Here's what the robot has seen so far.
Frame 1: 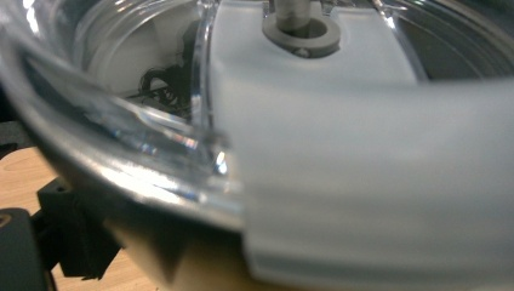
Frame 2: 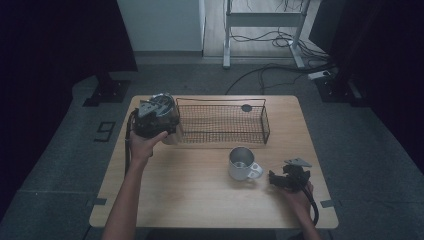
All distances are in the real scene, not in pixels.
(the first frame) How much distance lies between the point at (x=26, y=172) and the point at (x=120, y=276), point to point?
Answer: 21.5 centimeters
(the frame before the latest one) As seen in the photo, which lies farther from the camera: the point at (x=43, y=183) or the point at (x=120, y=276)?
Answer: the point at (x=43, y=183)
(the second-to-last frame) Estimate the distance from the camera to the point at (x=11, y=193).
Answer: 32.6 centimeters
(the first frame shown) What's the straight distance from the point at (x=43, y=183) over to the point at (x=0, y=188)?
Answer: 4.7 centimeters
